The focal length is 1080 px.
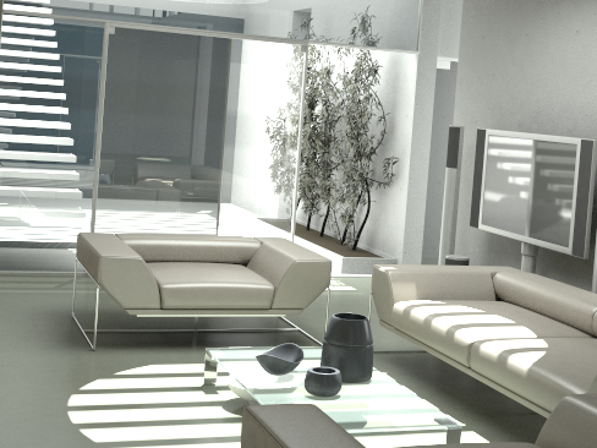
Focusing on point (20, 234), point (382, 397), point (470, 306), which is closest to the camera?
point (382, 397)

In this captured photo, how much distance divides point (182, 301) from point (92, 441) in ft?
5.98

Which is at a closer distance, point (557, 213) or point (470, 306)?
point (470, 306)

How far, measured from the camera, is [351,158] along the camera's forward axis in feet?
35.1

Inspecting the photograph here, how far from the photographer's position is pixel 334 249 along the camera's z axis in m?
11.0

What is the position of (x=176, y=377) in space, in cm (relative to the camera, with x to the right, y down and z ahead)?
(-67, 84, 613)

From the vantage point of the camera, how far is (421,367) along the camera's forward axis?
22.0ft

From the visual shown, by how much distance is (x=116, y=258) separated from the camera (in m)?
6.56

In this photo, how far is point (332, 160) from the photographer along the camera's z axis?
11.7 meters

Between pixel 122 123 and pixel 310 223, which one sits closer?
pixel 122 123

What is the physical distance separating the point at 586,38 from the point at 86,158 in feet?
13.9

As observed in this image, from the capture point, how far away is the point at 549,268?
7.78m

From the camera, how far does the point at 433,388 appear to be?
246 inches

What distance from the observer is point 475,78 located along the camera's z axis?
8.92 m

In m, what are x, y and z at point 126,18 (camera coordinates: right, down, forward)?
(-1.44, -1.72, 9.11)

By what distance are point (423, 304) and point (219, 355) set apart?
135 cm

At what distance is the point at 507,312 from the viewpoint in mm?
6363

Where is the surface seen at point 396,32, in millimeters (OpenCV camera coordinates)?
(909, -1768, 9896)

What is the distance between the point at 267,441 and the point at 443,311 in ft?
10.1

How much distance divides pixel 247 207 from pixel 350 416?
16.1 ft

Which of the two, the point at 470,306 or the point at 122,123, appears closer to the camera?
the point at 470,306

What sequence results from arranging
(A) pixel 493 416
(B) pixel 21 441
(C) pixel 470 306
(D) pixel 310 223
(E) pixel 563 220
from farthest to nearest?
(D) pixel 310 223
(E) pixel 563 220
(C) pixel 470 306
(A) pixel 493 416
(B) pixel 21 441

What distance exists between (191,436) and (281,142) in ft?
15.9
